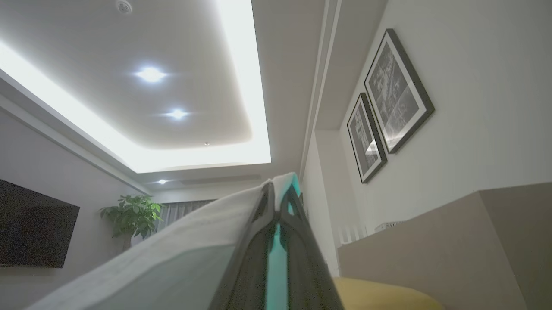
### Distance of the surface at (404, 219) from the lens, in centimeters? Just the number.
125.2

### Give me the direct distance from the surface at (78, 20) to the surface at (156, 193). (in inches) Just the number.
125.3

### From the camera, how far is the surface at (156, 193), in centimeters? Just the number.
416.1

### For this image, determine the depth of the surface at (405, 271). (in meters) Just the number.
0.802

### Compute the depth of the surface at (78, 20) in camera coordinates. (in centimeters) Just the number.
152.3

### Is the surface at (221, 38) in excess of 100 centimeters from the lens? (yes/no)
yes

